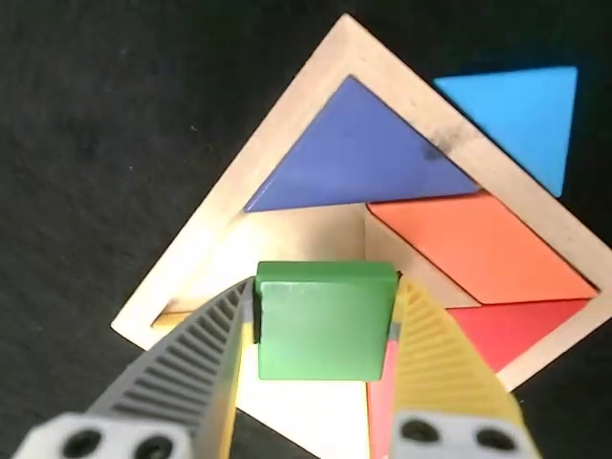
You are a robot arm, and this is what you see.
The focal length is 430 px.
Would the left-right distance between the green square seen at (326, 310) and the light blue triangle seen at (523, 107) start shrinking if the green square seen at (326, 310) rolled toward the left of the picture?
No.

To wedge a folded napkin into the gap between the green square seen at (326, 310) and the red triangle seen at (502, 330), which side of the red triangle seen at (502, 330) should it go against, from the camera's view: left or right?
Left.

